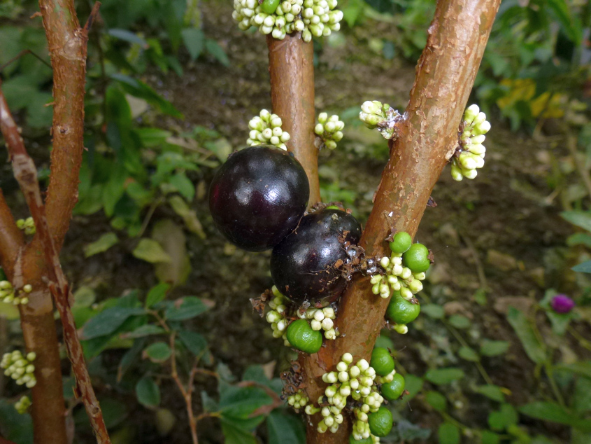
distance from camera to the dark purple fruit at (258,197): 4.7in
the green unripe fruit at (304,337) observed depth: 4.7in
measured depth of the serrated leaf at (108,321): 7.0in
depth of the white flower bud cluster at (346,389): 4.9in
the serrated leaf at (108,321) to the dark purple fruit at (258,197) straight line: 3.6in
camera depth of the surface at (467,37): 4.3in
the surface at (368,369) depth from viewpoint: 5.0in
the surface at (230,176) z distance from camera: 4.9in
